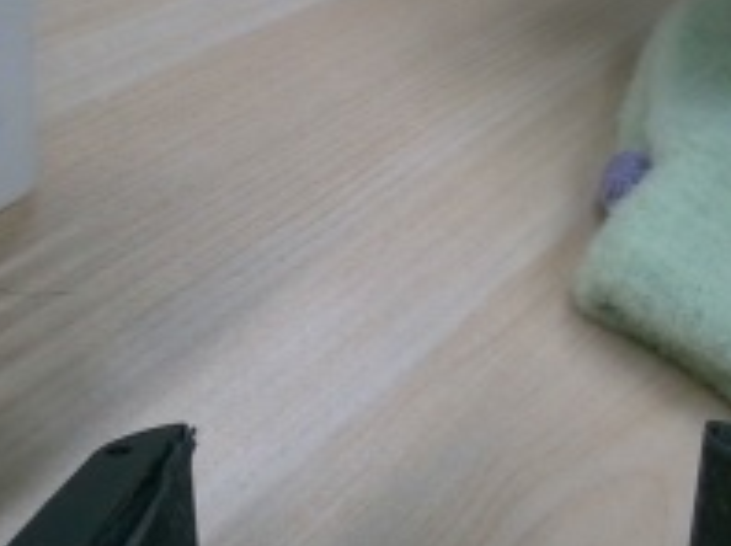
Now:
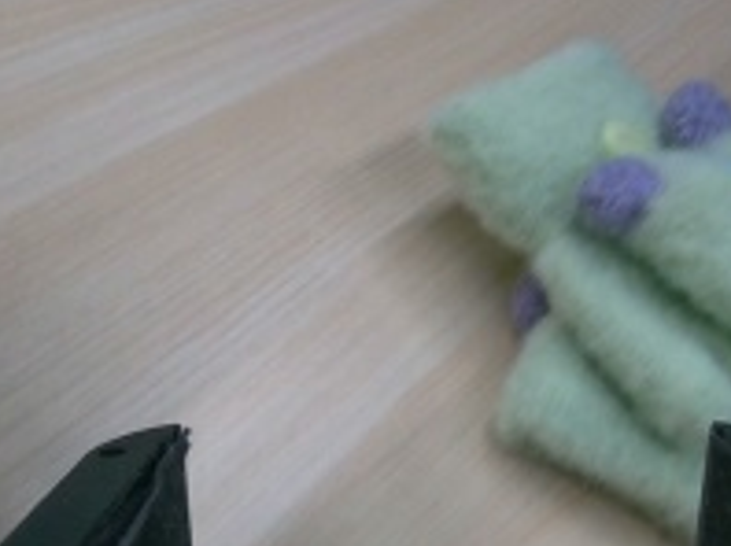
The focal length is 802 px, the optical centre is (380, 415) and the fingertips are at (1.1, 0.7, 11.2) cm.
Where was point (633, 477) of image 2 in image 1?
[711, 344]
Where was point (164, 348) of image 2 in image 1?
[265, 227]
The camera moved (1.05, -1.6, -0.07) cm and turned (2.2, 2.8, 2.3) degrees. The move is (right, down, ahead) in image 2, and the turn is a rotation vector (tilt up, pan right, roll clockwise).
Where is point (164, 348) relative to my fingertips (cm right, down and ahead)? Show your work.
Match in image 1: (265, 227)
Lens distortion: small
With the camera's turn undone = (265, 227) rotated by (-2.2, -2.8, -2.3) degrees = (219, 263)
Disparity in y = 263 - 348 = -85 px
Pixels from centre = 263 - 415 = -152 px
Depth = (focal length * move down - pixels from centre * move ahead) / disparity = (802 * (-1.6) - (-152) * (-0.07)) / (-85) = (-1283.2 - 10.64) / (-85) = -1293.84 / (-85) = 15.2 cm
Right of the camera = (x - centre x) * depth / focal length = (164 - 380) * 15.2 / 802 = -4.1 cm
Down from the camera = (y - centre y) * depth / focal length = (348 - 415) * 15.2 / 802 = -1.3 cm
Offset = (right, down, depth) - fingertips = (-4.1, -1.3, 15.2) - (1.1, 0.7, 11.2) = (-5.2, -2.0, 4.0) cm
Between the fingers? no
